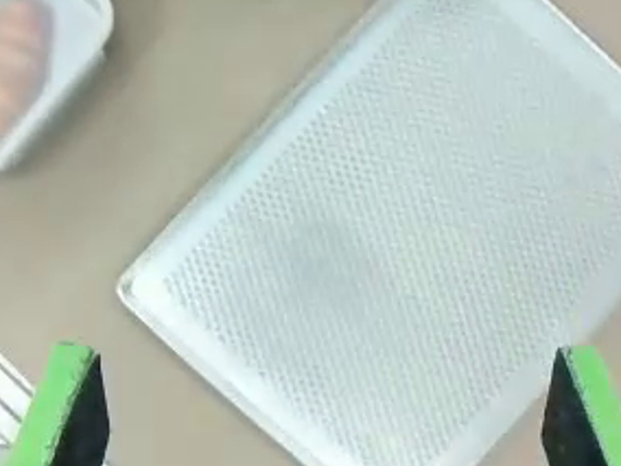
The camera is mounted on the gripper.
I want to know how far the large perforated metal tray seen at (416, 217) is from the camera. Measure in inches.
~24.3 inches.
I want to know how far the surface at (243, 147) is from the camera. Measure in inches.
~24.0 inches.
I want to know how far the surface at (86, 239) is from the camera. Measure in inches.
~24.4 inches.
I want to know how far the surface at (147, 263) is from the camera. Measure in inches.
~24.3 inches.
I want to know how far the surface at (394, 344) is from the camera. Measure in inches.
~24.4 inches.
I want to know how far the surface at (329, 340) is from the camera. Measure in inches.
~24.4 inches.
